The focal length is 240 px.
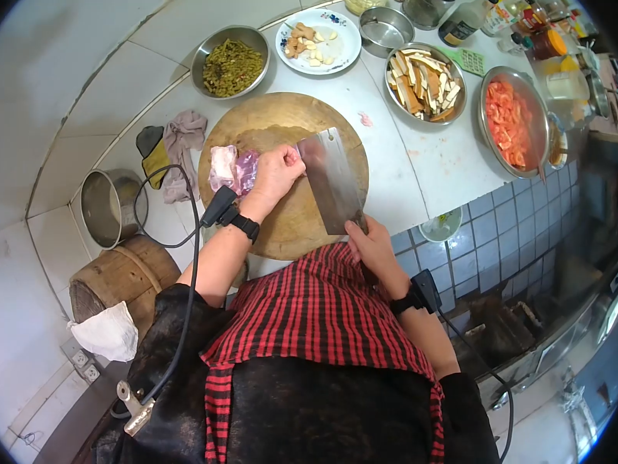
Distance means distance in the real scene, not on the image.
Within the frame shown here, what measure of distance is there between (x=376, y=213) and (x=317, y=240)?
160 millimetres

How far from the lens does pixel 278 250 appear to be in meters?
0.527

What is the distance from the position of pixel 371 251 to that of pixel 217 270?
250mm

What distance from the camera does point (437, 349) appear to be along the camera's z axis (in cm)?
33.1

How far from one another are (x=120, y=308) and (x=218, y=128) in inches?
18.49

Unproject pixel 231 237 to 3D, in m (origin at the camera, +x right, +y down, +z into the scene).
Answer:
(-0.117, 0.008, 0.350)

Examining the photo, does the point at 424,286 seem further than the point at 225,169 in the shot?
No

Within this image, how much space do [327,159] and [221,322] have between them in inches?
12.23

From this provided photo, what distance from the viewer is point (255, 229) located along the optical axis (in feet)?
1.240

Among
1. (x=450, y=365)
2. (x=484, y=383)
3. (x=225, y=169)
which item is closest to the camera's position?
(x=450, y=365)

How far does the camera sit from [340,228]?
0.453 metres

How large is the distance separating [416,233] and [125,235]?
139.4 cm

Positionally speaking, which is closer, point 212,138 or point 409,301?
point 409,301

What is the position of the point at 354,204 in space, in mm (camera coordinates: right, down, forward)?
(79, -48, 407)

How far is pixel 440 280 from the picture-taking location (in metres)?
1.450

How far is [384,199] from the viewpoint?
1.761 feet

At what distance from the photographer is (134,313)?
1.422ft

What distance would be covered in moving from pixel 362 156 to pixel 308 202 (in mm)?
143

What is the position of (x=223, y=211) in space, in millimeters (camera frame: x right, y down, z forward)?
(-131, -31, 349)

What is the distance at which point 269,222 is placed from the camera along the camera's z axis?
516 millimetres

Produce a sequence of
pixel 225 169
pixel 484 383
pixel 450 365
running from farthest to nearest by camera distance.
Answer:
pixel 484 383, pixel 225 169, pixel 450 365

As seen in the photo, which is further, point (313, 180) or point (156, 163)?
point (156, 163)

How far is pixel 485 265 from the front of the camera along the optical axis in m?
1.352
